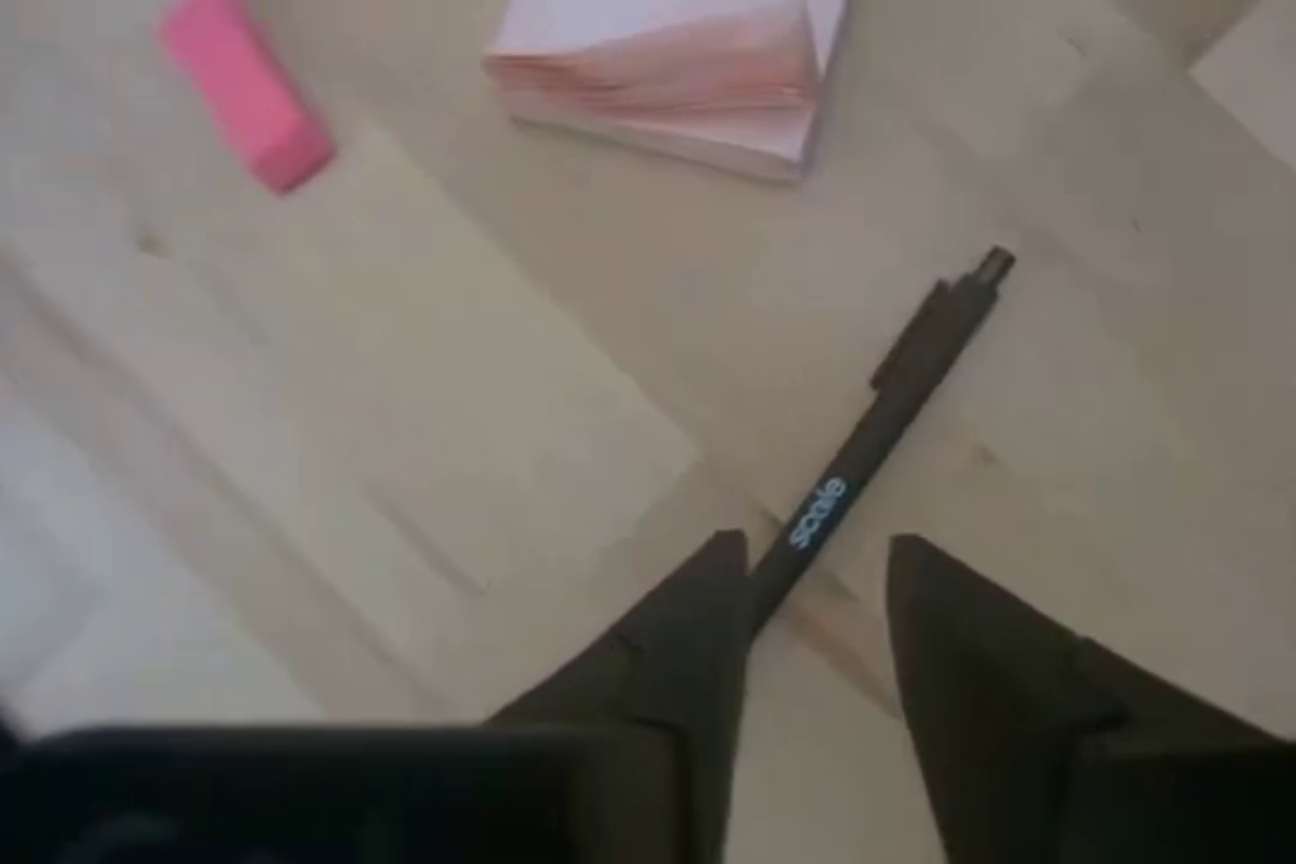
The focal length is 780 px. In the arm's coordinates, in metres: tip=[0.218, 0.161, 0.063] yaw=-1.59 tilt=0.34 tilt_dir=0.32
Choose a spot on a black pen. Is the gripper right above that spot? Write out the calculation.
Black pen: pixel (874, 438)
Where the gripper would land: (827, 497)
Gap right in the picture ≈ 0.011 m
Gap up in the picture ≈ 0.014 m
Picture right, in the arm's axes = (cos(yaw), sin(yaw)) = (cos(-1.59), sin(-1.59)) = (-0.019, -1.000)
Picture up, in the arm's axes = (-sin(yaw), cos(yaw)) = (1.000, -0.019)
Move = gap right * picture right + gap up * picture up = 0.011 * (-0.019, -1.000) + 0.014 * (1.000, -0.019) = (0.014, -0.011) m
Target = tip + move = (0.218, 0.161) + (0.014, -0.011) = (0.232, 0.150) m
Length of the move = sqrt(0.014^2 + (-0.011)^2) = 0.018 m
Lined up (within 0.02 m)? 0.018 < 0.02, so yes
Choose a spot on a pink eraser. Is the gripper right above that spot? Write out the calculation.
Pink eraser: pixel (246, 90)
Where the gripper would land: (827, 497)
Gap right in the picture ≈ -0.144 m
Gap up in the picture ≈ 0.099 m
Picture right, in the arm's axes = (cos(yaw), sin(yaw)) = (cos(-1.59), sin(-1.59)) = (-0.019, -1.000)
Picture up, in the arm's axes = (-sin(yaw), cos(yaw)) = (1.000, -0.019)
Move = gap right * picture right + gap up * picture up = -0.144 * (-0.019, -1.000) + 0.099 * (1.000, -0.019) = (0.102, 0.142) m
Target = tip + move = (0.218, 0.161) + (0.102, 0.142) = (0.320, 0.303) m
Length of the move = sqrt(0.102^2 + 0.142^2) = 0.175 m
Lined up (within 0.02 m)? 0.175 >= 0.02, so no
